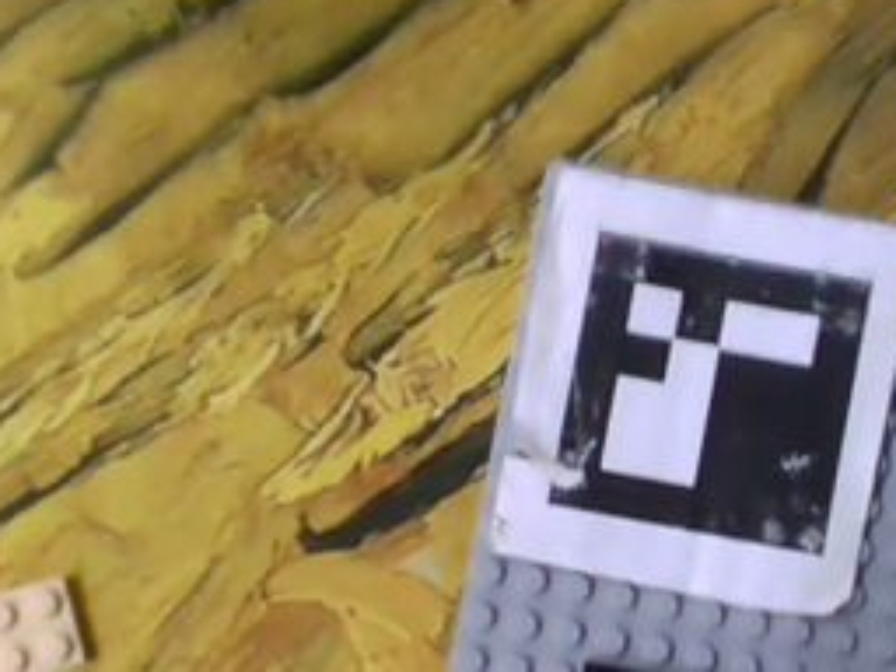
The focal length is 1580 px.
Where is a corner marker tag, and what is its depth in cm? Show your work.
Pixel: (715, 302)
Edge pixels: (659, 586), (737, 198)
Size in the image = sqrt((737 - 659)^2 + (586 - 198)^2) = 396 px
Actual size: about 7.1 cm
Distance from the camera = focal length * actual size / size in the image = 1580 * 7.1 / 396 = 28.3 cm
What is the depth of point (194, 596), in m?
0.282
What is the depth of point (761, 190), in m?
0.284
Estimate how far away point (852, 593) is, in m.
0.280
